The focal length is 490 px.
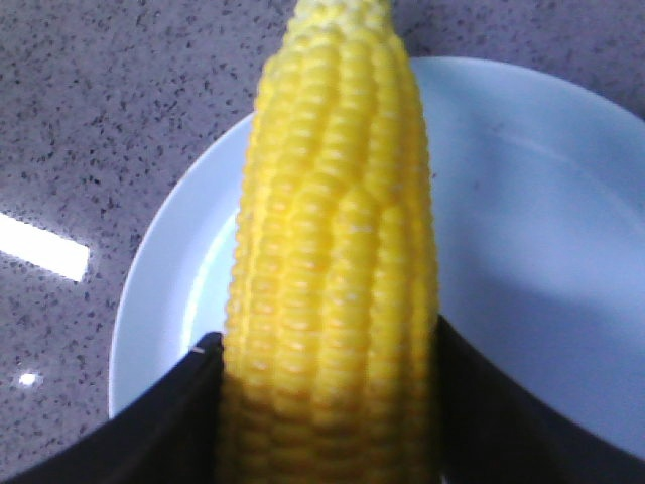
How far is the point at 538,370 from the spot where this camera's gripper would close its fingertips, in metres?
0.065

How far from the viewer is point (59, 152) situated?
0.205 metres

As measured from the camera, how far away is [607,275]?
0.138m

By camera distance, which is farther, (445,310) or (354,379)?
(445,310)

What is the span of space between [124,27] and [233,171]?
0.086 m

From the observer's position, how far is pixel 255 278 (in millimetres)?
98

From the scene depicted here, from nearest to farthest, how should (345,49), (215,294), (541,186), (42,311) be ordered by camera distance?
1. (345,49)
2. (541,186)
3. (215,294)
4. (42,311)

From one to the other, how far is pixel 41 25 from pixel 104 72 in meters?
0.042

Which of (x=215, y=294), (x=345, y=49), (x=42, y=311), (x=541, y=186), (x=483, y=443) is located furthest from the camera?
(x=42, y=311)

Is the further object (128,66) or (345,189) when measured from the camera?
(128,66)

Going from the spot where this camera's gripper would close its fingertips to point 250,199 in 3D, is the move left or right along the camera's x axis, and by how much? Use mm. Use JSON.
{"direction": "left", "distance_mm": 18}

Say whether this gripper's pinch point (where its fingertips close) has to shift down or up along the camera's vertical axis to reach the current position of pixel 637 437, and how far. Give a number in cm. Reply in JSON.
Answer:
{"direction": "down", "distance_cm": 2.3}

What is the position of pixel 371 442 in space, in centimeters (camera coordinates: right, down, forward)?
(0.9, 3.8, 9.0)

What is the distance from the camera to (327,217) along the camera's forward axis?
98mm

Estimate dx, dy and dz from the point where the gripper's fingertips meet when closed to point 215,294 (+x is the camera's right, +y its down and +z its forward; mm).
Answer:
(-39, -10, 55)

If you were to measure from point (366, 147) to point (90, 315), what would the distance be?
14.2cm

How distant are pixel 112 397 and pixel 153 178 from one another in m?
0.079

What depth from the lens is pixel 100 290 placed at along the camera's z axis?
19.2cm

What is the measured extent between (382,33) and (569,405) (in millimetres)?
111

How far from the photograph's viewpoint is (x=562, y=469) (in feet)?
0.202

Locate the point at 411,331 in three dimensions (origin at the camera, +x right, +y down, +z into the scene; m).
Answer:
(0.018, 0.020, 0.098)

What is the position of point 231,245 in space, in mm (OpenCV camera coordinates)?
(-30, 5, 170)

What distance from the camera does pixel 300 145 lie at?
0.104m

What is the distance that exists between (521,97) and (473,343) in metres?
0.072

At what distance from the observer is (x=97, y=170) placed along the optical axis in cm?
19.8

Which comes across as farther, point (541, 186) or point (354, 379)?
point (541, 186)

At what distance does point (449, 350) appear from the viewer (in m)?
0.098
